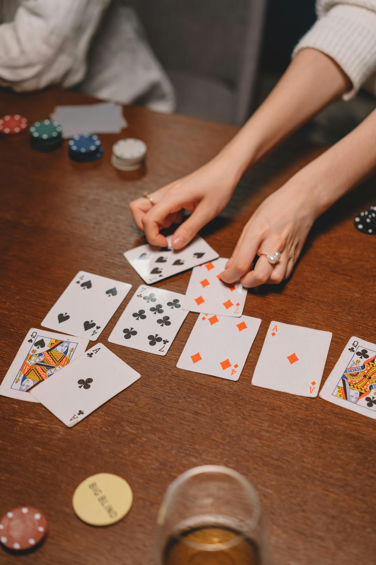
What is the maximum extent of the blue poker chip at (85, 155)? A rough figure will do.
39 mm
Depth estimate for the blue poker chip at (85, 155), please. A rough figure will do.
701 mm
